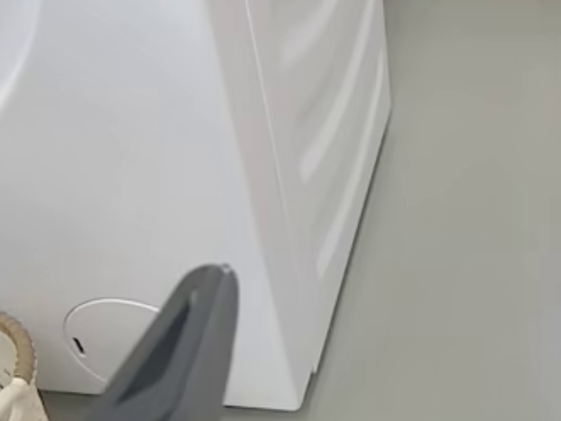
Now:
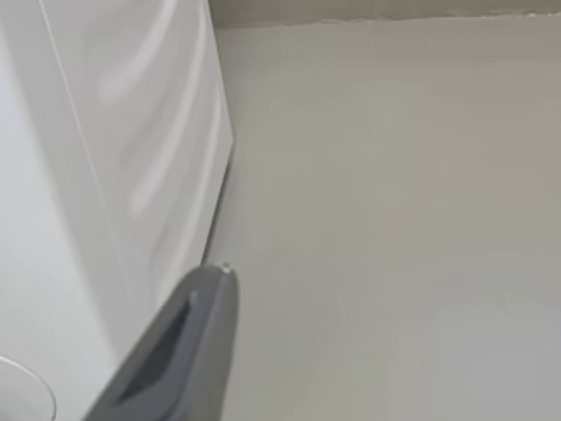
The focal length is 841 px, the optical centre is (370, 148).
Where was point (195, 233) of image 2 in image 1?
[352, 203]
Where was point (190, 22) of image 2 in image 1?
out of view
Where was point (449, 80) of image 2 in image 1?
out of view
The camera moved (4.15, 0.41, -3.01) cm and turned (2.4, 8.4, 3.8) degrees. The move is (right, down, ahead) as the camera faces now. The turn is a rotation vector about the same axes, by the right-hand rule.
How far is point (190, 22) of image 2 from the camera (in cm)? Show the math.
Same point in image 1: out of view, so can't triangulate
Depth ≈ 76.6 cm
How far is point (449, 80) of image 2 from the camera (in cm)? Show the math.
Same point in image 1: out of view, so can't triangulate
Depth ≈ 104.3 cm
